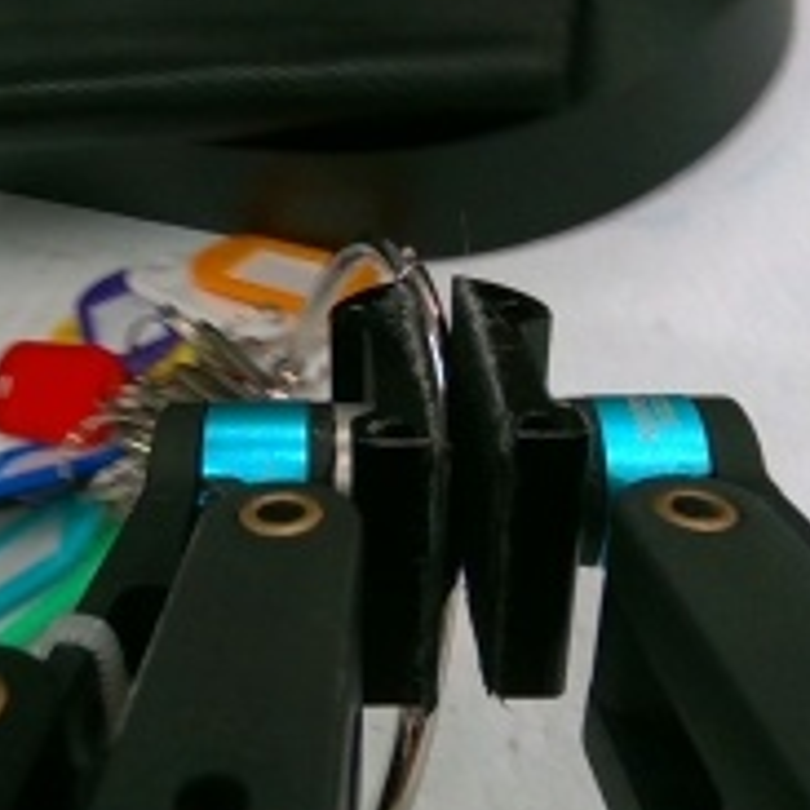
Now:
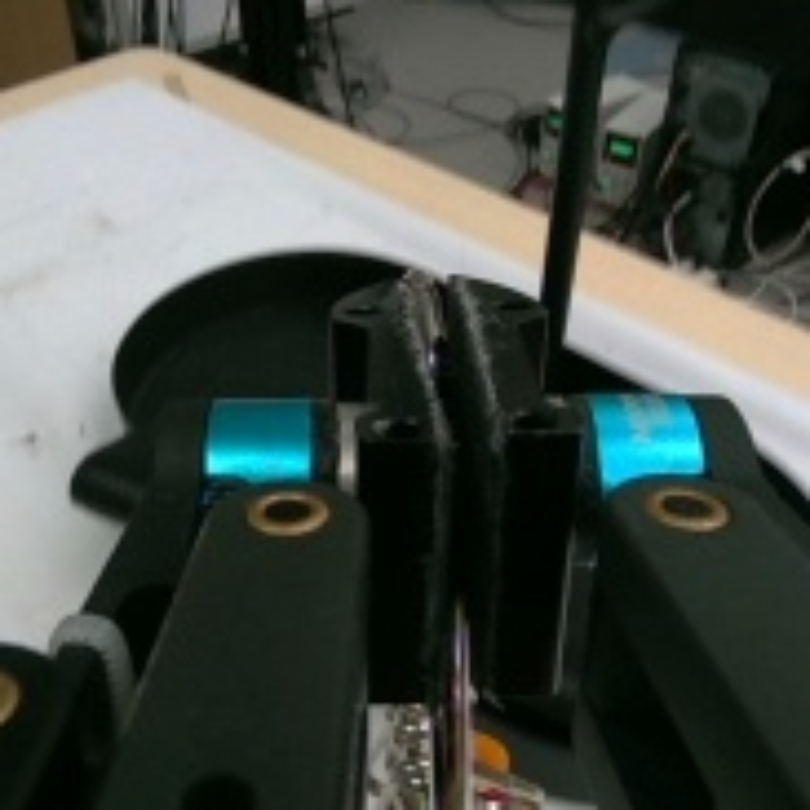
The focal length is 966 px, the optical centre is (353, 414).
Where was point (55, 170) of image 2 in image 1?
out of view
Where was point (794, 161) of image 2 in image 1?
out of view
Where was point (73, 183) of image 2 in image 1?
out of view
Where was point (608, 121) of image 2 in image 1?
out of view
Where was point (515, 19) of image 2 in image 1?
out of view
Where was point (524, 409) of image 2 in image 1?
on the gripper
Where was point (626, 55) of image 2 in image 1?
out of view
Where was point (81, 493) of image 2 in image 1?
out of view
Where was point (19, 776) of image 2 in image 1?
on the gripper
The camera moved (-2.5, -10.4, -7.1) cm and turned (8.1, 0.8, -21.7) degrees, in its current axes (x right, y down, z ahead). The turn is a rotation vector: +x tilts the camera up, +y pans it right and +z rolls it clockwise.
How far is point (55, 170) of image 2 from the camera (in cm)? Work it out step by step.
In image 1: out of view, so can't triangulate
Depth ≈ 58.8 cm
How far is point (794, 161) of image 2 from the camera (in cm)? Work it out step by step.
In image 1: out of view, so can't triangulate
Depth ≈ 156.2 cm
